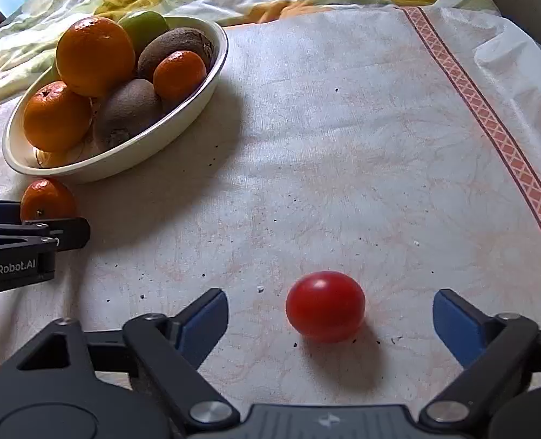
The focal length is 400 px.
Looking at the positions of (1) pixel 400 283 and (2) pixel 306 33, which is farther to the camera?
(2) pixel 306 33

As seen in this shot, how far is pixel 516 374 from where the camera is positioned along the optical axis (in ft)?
0.21

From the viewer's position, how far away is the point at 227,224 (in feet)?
0.73

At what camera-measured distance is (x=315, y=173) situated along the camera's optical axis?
23.4cm

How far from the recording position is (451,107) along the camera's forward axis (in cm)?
24.7

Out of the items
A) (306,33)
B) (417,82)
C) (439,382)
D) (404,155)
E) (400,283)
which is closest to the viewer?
(439,382)

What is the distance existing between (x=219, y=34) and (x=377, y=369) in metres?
0.26

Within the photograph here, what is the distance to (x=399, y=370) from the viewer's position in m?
0.16

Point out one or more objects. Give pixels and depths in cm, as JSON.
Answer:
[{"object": "red tomato", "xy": [324, 306], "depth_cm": 16.0}]

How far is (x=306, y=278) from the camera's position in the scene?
173 millimetres

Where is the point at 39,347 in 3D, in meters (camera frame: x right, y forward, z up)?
(-0.054, 0.078, -0.029)

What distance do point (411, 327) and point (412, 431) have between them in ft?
0.41

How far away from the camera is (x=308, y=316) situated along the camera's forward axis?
0.16 meters

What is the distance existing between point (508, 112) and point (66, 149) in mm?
324

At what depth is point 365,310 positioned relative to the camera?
0.589 feet

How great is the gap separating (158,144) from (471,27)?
10.67 inches

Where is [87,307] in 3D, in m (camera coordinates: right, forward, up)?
(-0.104, 0.207, -0.050)

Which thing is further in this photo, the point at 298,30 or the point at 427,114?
the point at 298,30
